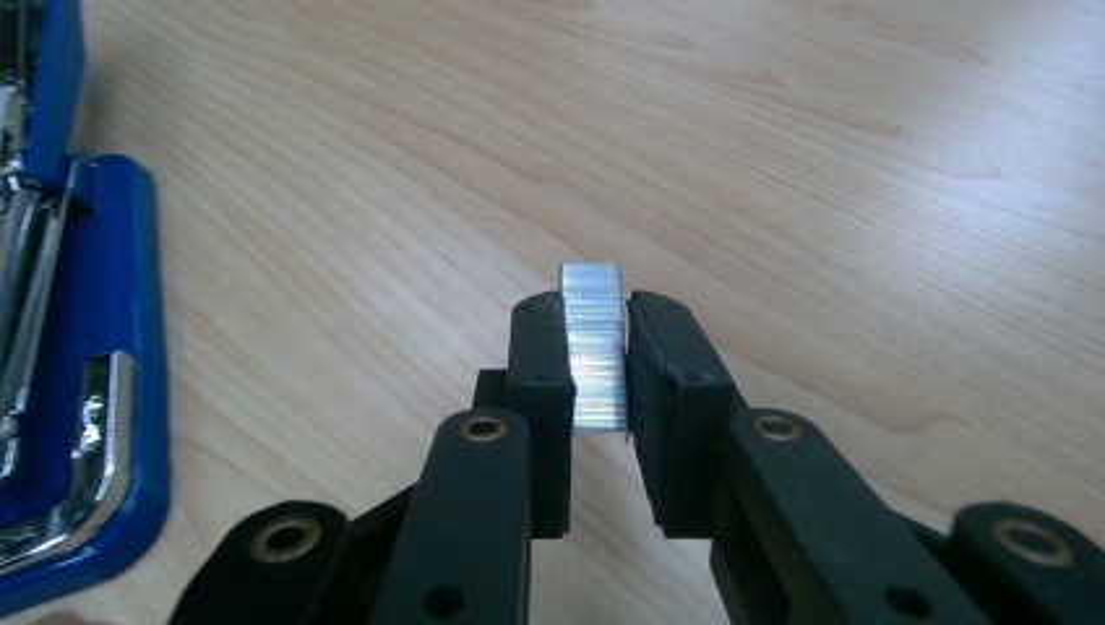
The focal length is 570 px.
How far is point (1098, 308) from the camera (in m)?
0.157
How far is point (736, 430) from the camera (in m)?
0.069
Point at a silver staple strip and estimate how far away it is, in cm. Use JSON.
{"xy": [587, 279], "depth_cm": 10.0}
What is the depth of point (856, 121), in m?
0.199
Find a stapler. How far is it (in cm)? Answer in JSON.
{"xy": [82, 334], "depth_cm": 14.6}
